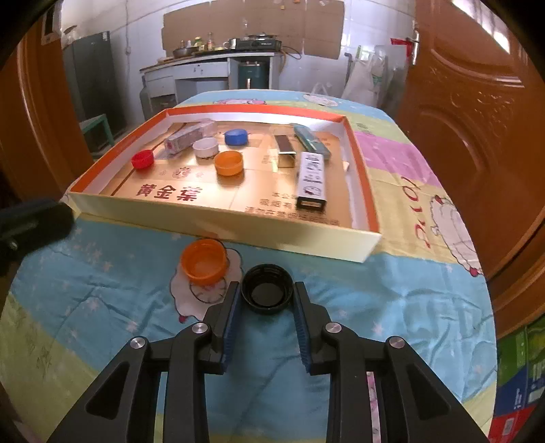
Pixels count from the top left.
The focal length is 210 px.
Along the camera's viewing axis, pixel (383,277) is 13 centimeters out.
Along the camera's viewing axis, pixel (94,238) is 15 centimeters out.
Along the camera's viewing axis, pixel (347,88) is 114 centimeters out.
Along the camera's viewing axis, pixel (122,302) is 12 centimeters out.
Along the camera's viewing axis, pixel (384,221) is 17 centimeters out.
Along the camera's viewing axis, pixel (429,314) is 11 centimeters out.
